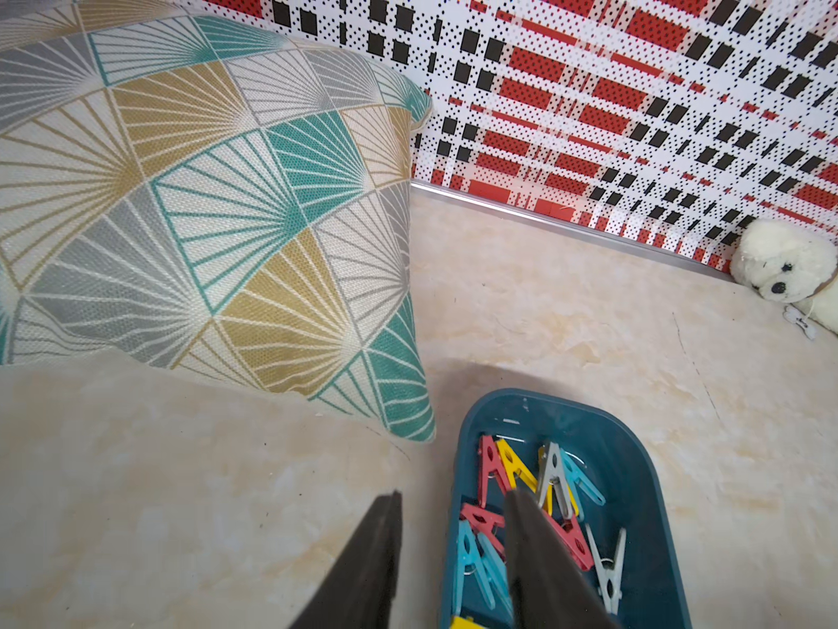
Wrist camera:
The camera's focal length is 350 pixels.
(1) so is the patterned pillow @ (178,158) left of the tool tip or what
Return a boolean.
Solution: true
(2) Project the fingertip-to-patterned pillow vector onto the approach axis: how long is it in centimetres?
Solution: 15.1 cm
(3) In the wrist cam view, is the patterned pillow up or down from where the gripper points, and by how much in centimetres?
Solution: up 7.0 cm
